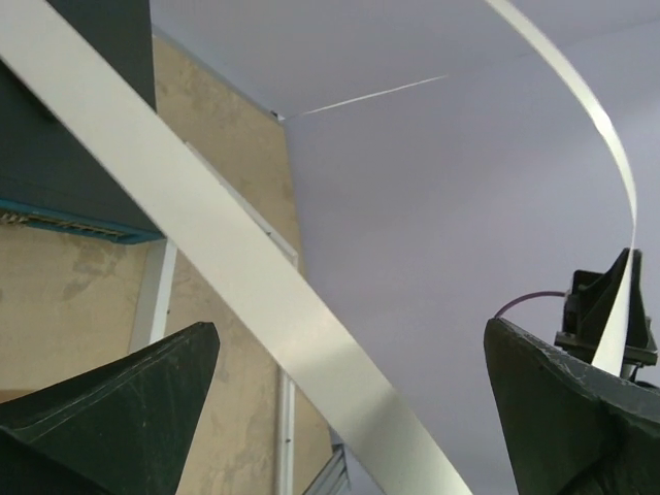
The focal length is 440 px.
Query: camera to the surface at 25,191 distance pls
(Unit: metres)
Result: About 0.348 m from the camera.
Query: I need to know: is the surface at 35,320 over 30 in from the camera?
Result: no
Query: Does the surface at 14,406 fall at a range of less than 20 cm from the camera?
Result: yes
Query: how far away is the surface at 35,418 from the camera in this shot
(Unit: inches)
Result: Approximately 2.9 in.
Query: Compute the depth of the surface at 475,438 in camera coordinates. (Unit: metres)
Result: Somewhere near 0.861 m.
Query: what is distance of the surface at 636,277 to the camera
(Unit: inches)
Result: It's 13.0 in away.
